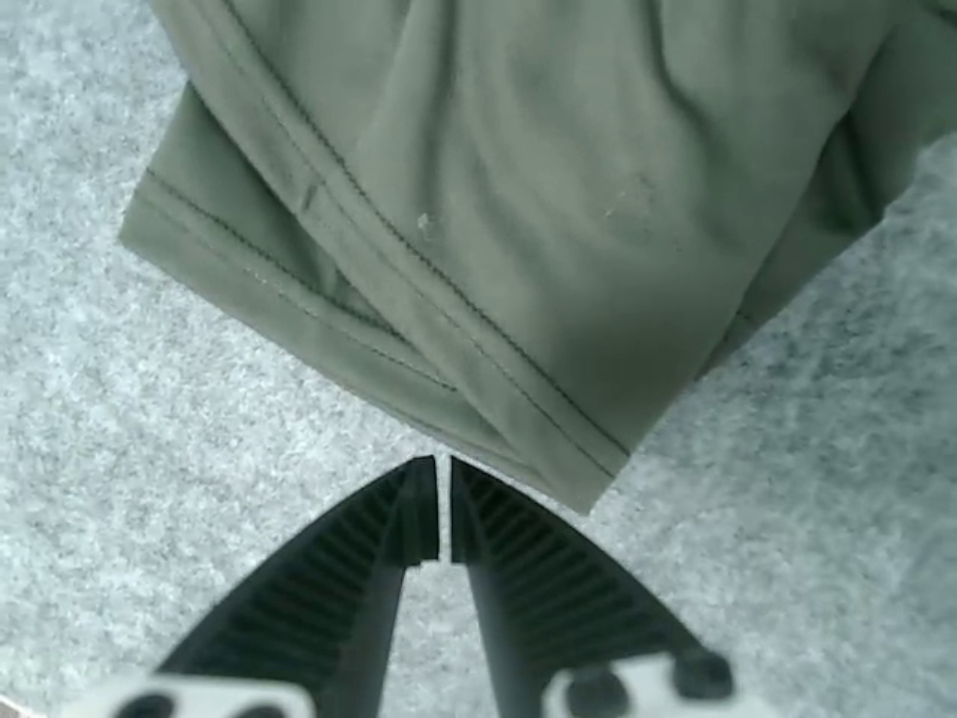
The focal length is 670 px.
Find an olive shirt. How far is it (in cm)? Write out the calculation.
Location: (524, 196)
Opposite edges: (142, 256), (835, 256)
Size in pixels = 835 - 142 = 693 px
True size: about 16.4 cm
Distance = focal length * true size / size in pixels = 670 * 16.4 / 693 = 15.9 cm
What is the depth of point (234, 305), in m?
0.169
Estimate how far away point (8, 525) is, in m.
0.202
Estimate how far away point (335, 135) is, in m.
0.165
